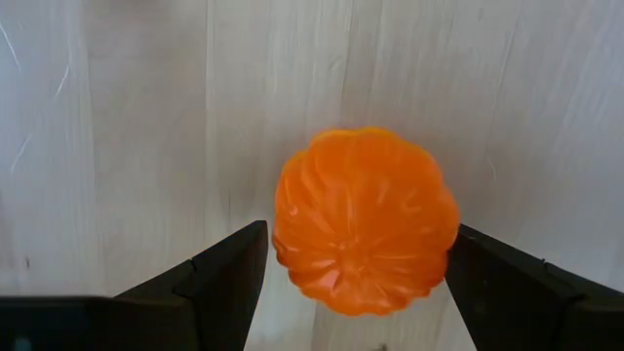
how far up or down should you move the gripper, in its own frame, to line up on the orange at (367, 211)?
Up by 2.0 cm
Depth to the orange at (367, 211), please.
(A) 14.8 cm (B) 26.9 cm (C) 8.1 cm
(C)
